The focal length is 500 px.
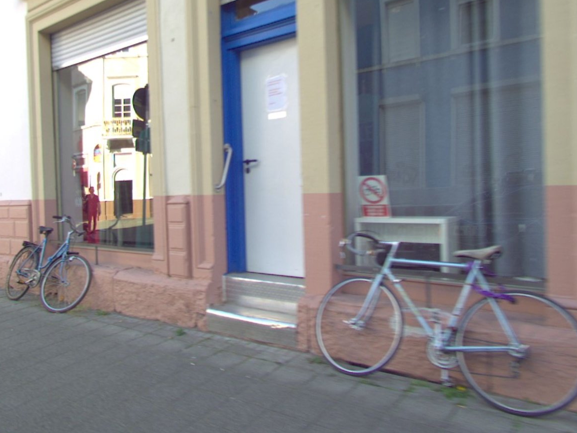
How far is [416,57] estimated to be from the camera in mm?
4190

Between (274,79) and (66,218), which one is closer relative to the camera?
(274,79)

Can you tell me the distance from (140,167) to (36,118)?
1.61 m

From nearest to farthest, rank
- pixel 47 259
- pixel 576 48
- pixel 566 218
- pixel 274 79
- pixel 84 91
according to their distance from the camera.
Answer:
1. pixel 566 218
2. pixel 576 48
3. pixel 274 79
4. pixel 47 259
5. pixel 84 91

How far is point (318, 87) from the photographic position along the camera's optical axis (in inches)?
152

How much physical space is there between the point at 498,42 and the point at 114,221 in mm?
4625

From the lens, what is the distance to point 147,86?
4.80 meters

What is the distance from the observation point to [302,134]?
4.39 meters

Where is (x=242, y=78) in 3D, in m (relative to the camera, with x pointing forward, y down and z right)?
(4.70, -1.28, -0.44)

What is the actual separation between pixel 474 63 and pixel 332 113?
1.09 metres

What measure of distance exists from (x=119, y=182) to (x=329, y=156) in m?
3.39

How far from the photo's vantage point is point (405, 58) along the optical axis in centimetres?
421

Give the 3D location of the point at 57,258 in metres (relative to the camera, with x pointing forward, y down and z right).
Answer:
(6.06, 0.52, -2.94)

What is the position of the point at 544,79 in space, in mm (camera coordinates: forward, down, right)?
(3700, -933, 1761)

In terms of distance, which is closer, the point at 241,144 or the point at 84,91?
the point at 241,144

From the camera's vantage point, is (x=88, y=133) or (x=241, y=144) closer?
(x=241, y=144)

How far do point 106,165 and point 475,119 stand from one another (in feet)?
14.4

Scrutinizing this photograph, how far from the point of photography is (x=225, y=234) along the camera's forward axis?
460cm

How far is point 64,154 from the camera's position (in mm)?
6427

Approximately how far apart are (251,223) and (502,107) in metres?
2.29

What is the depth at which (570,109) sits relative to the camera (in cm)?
365

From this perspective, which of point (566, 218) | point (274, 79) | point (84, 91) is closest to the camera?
point (566, 218)

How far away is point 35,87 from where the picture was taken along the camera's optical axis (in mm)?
6096
